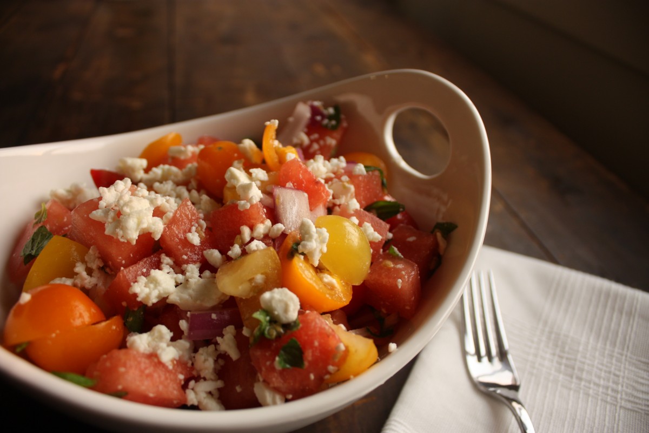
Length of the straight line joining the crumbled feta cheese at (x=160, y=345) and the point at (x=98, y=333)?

2.3 centimeters

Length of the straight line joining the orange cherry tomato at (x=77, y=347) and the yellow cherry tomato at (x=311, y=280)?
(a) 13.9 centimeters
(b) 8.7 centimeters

b

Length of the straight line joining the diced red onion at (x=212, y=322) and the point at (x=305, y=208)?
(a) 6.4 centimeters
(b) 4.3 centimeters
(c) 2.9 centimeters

a

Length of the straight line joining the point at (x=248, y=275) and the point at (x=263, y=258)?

0.9 centimeters

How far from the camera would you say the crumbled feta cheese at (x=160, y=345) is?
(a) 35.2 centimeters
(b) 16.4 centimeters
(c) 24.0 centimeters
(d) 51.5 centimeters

c

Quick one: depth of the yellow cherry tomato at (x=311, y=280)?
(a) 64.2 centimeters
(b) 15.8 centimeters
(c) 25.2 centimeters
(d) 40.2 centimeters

c

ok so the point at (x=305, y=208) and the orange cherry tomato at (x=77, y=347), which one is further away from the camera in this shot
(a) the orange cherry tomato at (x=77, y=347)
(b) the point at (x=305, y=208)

b

